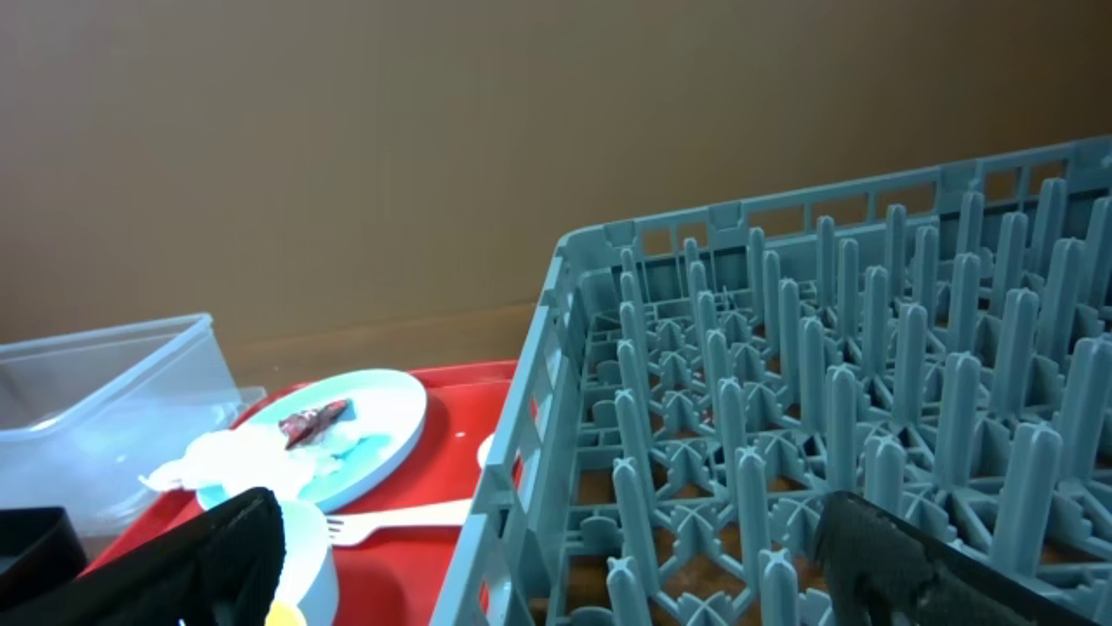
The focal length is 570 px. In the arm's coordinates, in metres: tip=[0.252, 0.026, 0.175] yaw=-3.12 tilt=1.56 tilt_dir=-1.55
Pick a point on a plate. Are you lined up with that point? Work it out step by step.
Plate: pixel (348, 426)
Where the gripper would land if lowered straight down: below the picture
Gap right in the picture ≈ -0.206 m
Gap up in the picture ≈ 0.304 m
Picture right, in the arm's axes = (cos(yaw), sin(yaw)) = (cos(-3.12), sin(-3.12)) = (-1.000, -0.022)
Picture up, in the arm's axes = (-sin(yaw), cos(yaw)) = (0.022, -1.000)
Move = gap right × picture right + gap up × picture up = -0.206 × (-1.000, -0.022) + 0.304 × (0.022, -1.000) = (0.213, -0.299) m
Goal = tip + move = (0.252, 0.026) + (0.213, -0.299) = (0.465, -0.273) m
Distance to move = √(0.213² + (-0.299)²) = 0.367 m
Lined up (within 0.02 m)? 0.367 ≥ 0.02, so no
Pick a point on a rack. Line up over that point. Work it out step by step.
Rack: pixel (834, 400)
Where the gripper would land if lowered straight down: below the picture
Gap right in the picture ≈ 0.116 m
Gap up in the picture ≈ 0.158 m
Picture right, in the arm's axes = (cos(yaw), sin(yaw)) = (cos(-3.12), sin(-3.12)) = (-1.000, -0.022)
Picture up, in the arm's axes = (-sin(yaw), cos(yaw)) = (0.022, -1.000)
Move = gap right × picture right + gap up × picture up = 0.116 × (-1.000, -0.022) + 0.158 × (0.022, -1.000) = (-0.113, -0.161) m
Goal = tip + move = (0.252, 0.026) + (-0.113, -0.161) = (0.139, -0.135) m
Distance to move = √((-0.113)² + (-0.161)²) = 0.197 m
Lined up already (within 0.02 m)? 0.197 ≥ 0.02, so no
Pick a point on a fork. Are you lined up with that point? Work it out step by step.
Fork: pixel (400, 515)
Where the gripper would land if lowered straight down: below the picture
Gap right in the picture ≈ -0.137 m
Gap up in the picture ≈ 0.199 m
Picture right, in the arm's axes = (cos(yaw), sin(yaw)) = (cos(-3.12), sin(-3.12)) = (-1.000, -0.022)
Picture up, in the arm's axes = (-sin(yaw), cos(yaw)) = (0.022, -1.000)
Move = gap right × picture right + gap up × picture up = -0.137 × (-1.000, -0.022) + 0.199 × (0.022, -1.000) = (0.141, -0.196) m
Goal = tip + move = (0.252, 0.026) + (0.141, -0.196) = (0.393, -0.170) m
Distance to move = √(0.141² + (-0.196)²) = 0.241 m
Lined up (within 0.02 m)? 0.241 ≥ 0.02, so no
